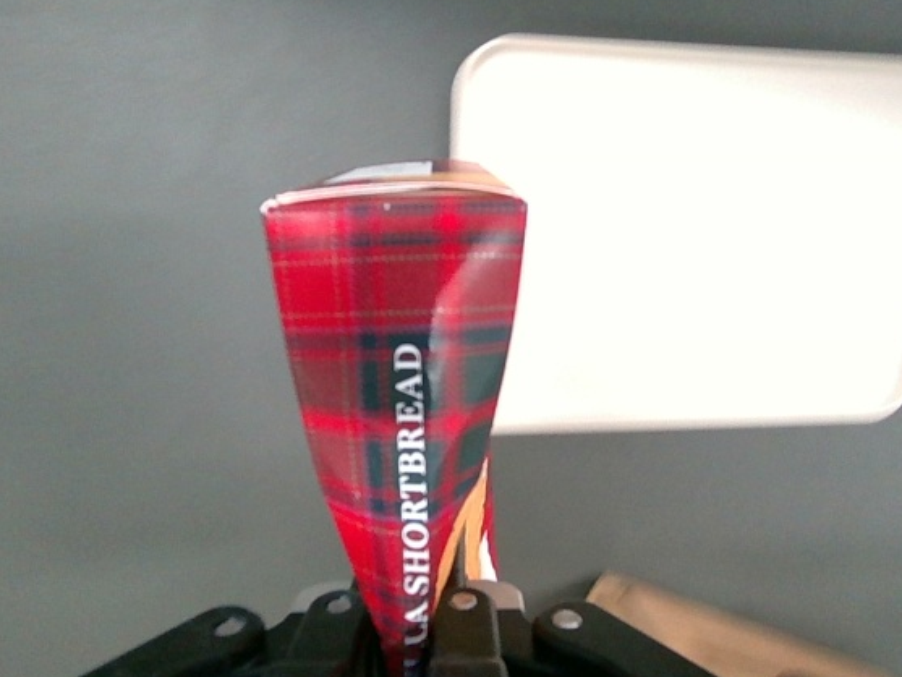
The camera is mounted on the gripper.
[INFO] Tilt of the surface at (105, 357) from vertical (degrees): 90
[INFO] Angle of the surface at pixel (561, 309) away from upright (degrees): 90
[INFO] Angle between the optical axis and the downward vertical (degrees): 17
